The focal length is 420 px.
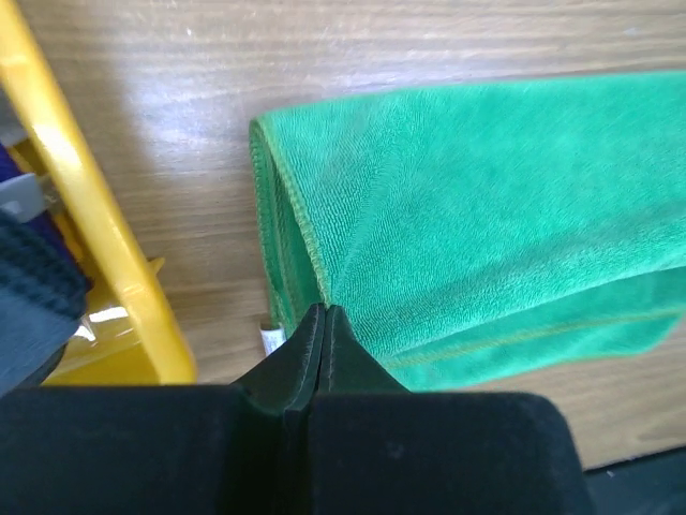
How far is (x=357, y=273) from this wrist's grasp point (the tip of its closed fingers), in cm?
2.0

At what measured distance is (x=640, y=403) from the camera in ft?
1.003

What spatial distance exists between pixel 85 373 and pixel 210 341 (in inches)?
2.22

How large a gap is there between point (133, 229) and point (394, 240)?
120 mm

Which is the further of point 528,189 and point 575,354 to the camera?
point 575,354

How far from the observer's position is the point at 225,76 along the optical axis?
0.189 metres

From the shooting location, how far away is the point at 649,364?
29.9cm

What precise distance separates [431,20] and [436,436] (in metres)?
0.223

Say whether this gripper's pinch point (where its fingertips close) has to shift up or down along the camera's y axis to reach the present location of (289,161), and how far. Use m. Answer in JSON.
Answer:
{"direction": "up", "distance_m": 0.056}

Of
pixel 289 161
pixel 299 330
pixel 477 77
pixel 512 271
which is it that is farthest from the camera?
pixel 477 77

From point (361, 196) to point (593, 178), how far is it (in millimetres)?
129

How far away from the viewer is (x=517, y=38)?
0.220 metres

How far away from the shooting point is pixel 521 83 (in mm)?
218

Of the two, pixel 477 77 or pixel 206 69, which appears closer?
pixel 206 69

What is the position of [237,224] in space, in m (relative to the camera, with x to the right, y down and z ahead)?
(-0.053, -0.018, 0.204)

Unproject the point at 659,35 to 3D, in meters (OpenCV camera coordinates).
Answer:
(0.183, -0.132, 0.243)

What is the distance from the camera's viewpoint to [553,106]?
21.9 centimetres

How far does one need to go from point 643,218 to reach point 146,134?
0.779 feet

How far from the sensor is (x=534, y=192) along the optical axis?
0.653 feet

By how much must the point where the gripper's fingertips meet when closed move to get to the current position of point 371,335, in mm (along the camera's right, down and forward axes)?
(16, 8, 4)

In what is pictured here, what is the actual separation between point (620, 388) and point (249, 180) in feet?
0.956

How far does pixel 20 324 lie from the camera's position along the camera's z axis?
10.6cm

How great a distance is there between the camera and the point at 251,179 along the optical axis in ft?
0.659

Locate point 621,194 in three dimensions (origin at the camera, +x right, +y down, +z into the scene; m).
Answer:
(0.138, -0.034, 0.208)

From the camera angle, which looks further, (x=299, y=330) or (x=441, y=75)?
(x=441, y=75)

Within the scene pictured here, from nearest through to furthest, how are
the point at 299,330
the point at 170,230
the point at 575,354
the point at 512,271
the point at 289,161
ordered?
1. the point at 299,330
2. the point at 289,161
3. the point at 512,271
4. the point at 170,230
5. the point at 575,354

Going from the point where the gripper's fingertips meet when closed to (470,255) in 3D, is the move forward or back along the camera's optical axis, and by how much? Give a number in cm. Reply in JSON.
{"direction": "forward", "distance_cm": 2.4}
